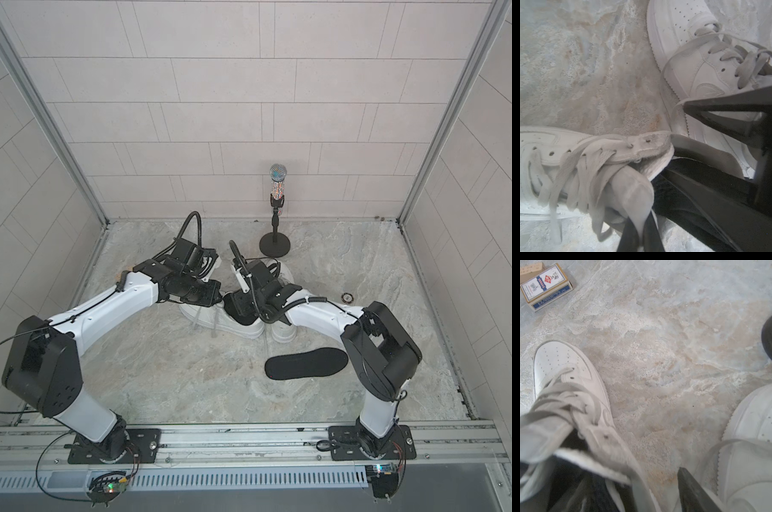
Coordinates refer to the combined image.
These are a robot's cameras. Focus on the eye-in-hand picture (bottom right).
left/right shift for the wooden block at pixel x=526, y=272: 9.7 inches to the left.
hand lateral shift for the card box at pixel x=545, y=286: 7.1 inches to the left.
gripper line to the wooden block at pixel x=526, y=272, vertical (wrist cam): 6.8 inches up.
